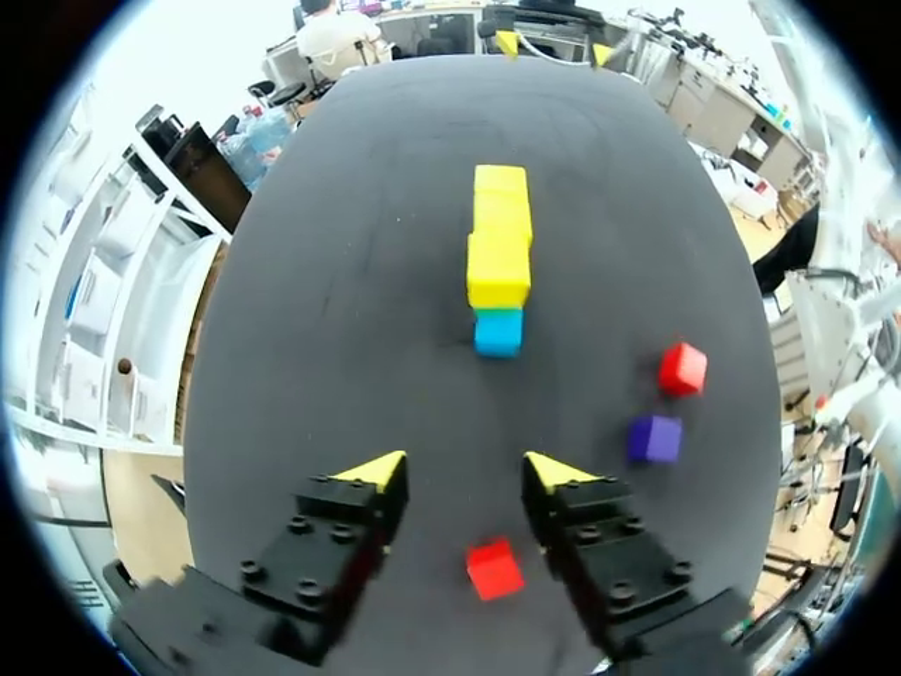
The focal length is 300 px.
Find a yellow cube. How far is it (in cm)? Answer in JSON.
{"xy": [499, 278], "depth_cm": 14.3}
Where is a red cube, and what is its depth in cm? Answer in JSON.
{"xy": [493, 569], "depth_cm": 15.1}
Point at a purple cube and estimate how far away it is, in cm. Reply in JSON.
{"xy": [655, 435], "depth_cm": 17.0}
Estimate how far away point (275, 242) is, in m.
0.27
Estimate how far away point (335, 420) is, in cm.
21.4
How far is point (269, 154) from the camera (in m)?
1.30
